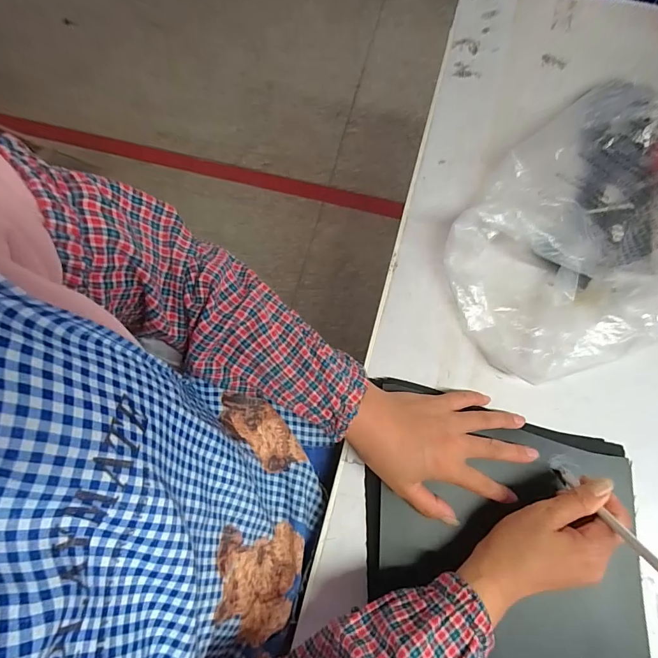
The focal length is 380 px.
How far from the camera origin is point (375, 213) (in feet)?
4.384

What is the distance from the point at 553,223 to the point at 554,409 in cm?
19.3

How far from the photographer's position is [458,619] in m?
0.251

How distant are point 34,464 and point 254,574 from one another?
0.244 meters

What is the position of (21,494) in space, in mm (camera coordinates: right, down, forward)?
(-135, 75, 176)

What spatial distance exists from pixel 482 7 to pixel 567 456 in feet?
1.935

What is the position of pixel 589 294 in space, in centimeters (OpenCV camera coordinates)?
(28.0, -3.5, 39.0)

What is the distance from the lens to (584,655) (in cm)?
29.1

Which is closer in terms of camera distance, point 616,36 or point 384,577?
point 384,577

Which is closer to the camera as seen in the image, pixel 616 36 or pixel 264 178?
pixel 616 36

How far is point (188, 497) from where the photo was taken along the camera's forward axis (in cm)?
26.7

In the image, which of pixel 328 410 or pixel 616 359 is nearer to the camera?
pixel 328 410

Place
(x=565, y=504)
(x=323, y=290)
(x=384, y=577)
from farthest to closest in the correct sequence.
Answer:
(x=323, y=290)
(x=384, y=577)
(x=565, y=504)

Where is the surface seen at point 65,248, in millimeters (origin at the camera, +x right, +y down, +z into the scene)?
(-148, -44, 237)

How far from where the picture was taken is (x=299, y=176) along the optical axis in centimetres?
140.8

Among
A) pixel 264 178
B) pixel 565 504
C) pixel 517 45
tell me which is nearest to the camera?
pixel 565 504

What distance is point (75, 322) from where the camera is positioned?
213mm

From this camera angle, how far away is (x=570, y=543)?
26.2 centimetres

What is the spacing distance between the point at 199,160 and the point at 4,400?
4.932 ft

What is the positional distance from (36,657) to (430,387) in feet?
1.081

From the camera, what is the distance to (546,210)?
15.28 inches

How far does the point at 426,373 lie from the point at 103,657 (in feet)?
1.048

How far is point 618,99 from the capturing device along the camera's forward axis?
1.329 ft
